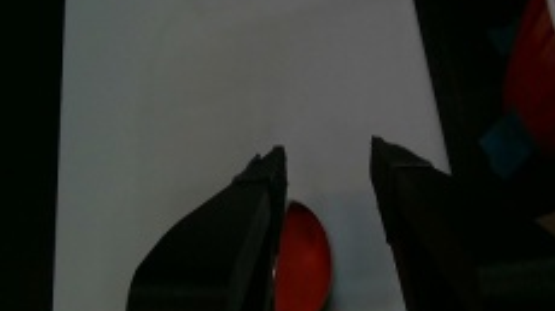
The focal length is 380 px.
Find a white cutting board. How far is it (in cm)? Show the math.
Location: (203, 34)
Opposite edges: (64, 109), (437, 124)
Size in the image = √((437 − 64)² + (124 − 109)²) = 373 px
Actual size ≈ 25.9 cm
Depth = focal length × actual size / size in the image = 380 × 25.9 / 373 = 26.4 cm
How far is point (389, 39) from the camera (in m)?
0.246
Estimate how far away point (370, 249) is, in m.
0.217
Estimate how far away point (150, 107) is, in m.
0.262
